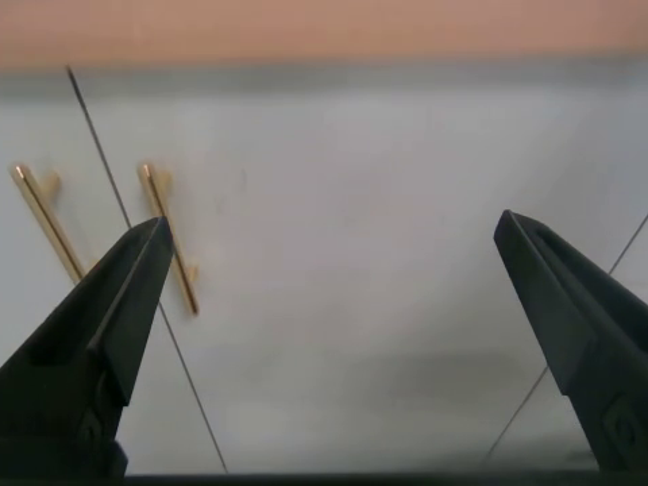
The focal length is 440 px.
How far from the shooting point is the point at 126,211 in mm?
295

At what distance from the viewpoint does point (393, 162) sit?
279 millimetres

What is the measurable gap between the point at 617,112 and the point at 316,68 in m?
0.179

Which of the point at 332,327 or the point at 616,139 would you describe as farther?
the point at 332,327

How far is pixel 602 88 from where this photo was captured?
0.826ft

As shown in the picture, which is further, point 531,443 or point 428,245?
point 531,443

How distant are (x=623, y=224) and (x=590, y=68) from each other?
14.2cm

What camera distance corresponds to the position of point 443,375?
48.1 cm

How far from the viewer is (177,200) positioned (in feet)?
0.953

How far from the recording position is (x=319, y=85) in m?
0.238

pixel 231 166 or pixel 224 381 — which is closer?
pixel 231 166

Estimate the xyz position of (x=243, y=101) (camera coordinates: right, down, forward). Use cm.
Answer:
(-4.5, -7.8, 24.3)

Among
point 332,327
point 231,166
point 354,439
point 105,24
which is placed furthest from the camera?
point 354,439

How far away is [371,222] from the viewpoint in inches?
12.37

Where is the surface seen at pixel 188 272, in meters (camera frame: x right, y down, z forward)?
(-0.107, 0.023, 0.342)

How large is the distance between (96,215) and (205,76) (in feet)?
0.437

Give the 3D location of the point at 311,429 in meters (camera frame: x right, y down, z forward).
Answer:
(-0.018, 0.247, 0.579)

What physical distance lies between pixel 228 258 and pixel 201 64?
15.0 centimetres

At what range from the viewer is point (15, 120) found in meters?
0.242

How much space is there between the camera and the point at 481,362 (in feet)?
1.514

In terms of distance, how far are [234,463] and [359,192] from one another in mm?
559

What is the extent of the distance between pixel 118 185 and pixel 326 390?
32.7 centimetres

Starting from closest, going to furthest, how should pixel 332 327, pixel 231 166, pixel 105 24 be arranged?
1. pixel 105 24
2. pixel 231 166
3. pixel 332 327
